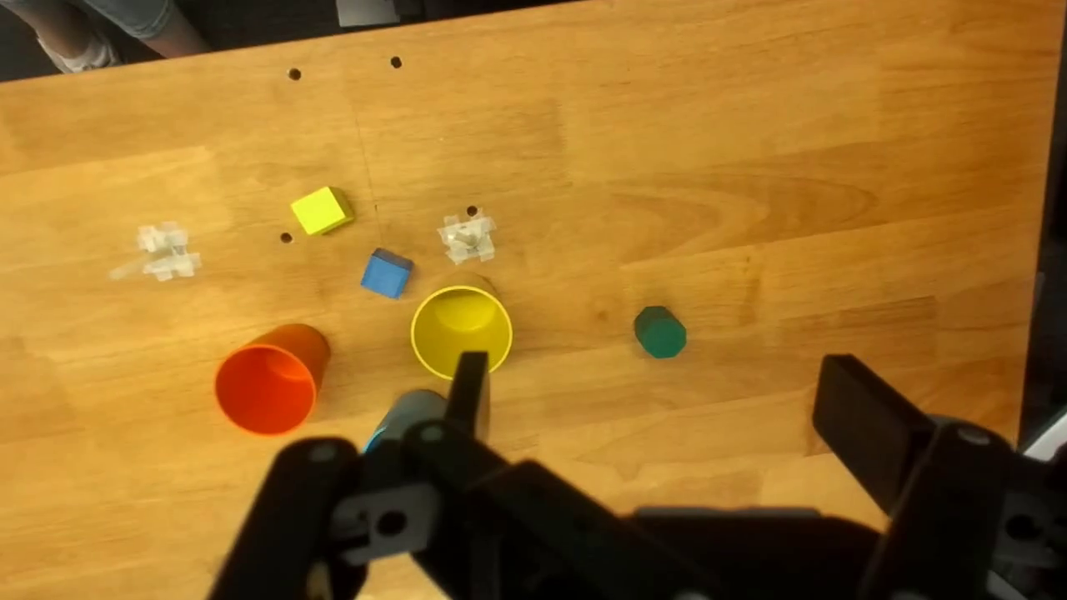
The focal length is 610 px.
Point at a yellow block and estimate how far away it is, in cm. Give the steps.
Pixel: (320, 209)
Endpoints: (300, 222), (344, 200)
Apparent size = √((344 − 300)² + (222 − 200)²) = 49 px
True size ≈ 3.9 cm
Distance from the camera = focal length × true size ÷ apparent size = 610 × 3.9 ÷ 49 = 48.6 cm
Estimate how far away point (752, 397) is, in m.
0.598
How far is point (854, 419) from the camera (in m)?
0.142
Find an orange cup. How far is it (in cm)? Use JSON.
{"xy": [268, 377], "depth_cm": 54.0}
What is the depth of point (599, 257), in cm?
54.6
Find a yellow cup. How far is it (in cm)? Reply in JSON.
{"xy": [461, 323], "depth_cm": 55.5}
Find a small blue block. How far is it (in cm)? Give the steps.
Pixel: (387, 273)
Endpoints: (378, 293), (395, 254)
Apparent size = √((395 − 378)² + (293 − 254)²) = 43 px
True size ≈ 3.6 cm
Distance from the camera = focal length × true size ÷ apparent size = 610 × 3.6 ÷ 43 = 51.1 cm
